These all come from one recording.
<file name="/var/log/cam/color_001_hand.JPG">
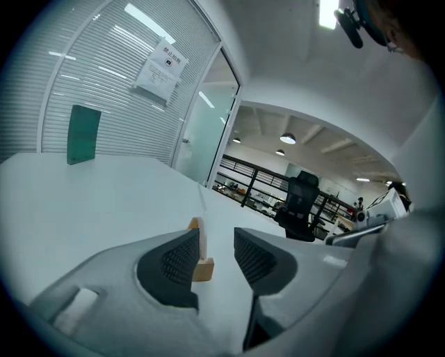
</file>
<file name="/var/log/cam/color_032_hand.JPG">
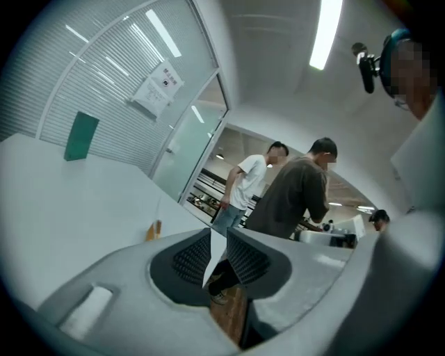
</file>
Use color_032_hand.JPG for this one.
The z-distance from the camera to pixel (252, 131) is 80.3 inches.
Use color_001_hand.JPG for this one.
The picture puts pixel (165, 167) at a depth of 26.3 inches.
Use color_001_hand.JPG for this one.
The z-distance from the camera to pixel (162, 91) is 25.6 inches.
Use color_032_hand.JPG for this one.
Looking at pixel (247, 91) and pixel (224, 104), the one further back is pixel (247, 91).
